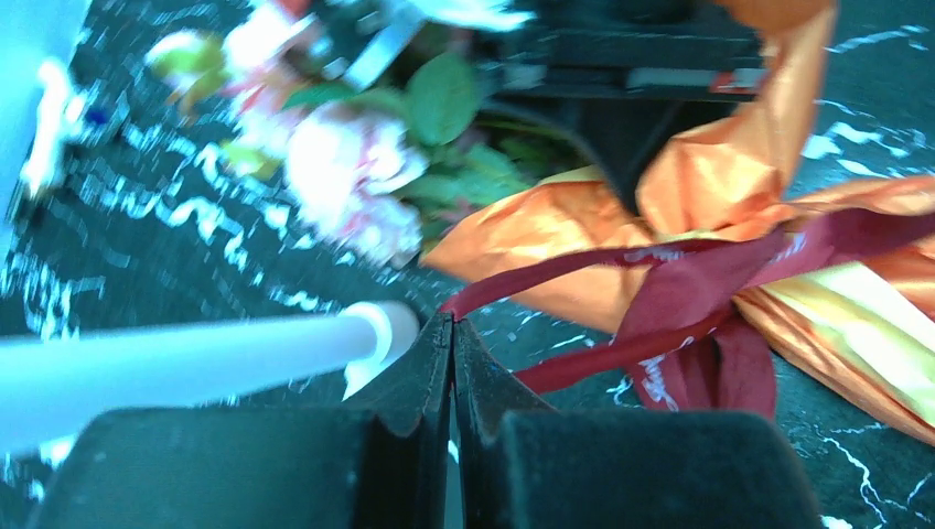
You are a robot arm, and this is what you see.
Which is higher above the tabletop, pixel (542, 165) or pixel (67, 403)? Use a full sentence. Of pixel (542, 165) and pixel (67, 403), pixel (67, 403) is higher.
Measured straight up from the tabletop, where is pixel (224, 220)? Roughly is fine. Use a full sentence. Measured up from the tabletop, pixel (224, 220) is at 0 in.
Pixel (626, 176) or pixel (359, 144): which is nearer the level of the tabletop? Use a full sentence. Of pixel (626, 176) and pixel (359, 144), pixel (626, 176) is lower.
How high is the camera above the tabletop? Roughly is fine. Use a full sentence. The lens's height over the tabletop is 11 in.
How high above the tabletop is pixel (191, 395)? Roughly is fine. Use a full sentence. Pixel (191, 395) is 6 in above the tabletop.
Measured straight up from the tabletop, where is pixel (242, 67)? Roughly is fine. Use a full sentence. Measured up from the tabletop, pixel (242, 67) is at 4 in.
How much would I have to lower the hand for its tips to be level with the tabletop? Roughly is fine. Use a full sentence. The fingertips are 5 in off the tabletop.
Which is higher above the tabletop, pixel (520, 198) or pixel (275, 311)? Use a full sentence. The one that's higher is pixel (520, 198).
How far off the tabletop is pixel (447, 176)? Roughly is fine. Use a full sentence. Relative to the tabletop, the height of pixel (447, 176) is 2 in.
